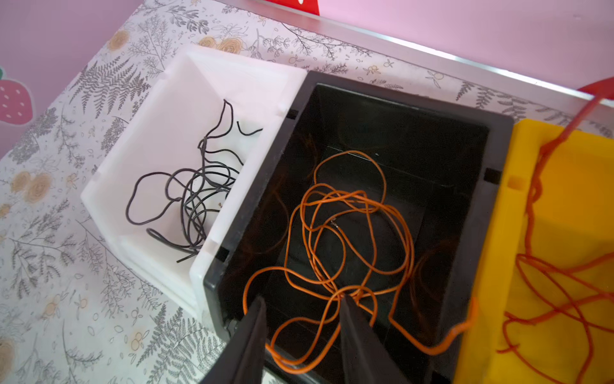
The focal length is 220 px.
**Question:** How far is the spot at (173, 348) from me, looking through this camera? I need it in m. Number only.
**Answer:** 0.187

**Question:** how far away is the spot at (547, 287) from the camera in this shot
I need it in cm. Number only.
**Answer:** 14.4

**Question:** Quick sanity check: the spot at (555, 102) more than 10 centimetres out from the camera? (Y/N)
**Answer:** Y.

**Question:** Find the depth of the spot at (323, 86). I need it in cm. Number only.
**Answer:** 14.2

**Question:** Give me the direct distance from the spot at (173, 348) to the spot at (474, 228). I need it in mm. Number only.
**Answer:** 239

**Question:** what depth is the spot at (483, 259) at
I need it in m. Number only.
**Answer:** 0.095

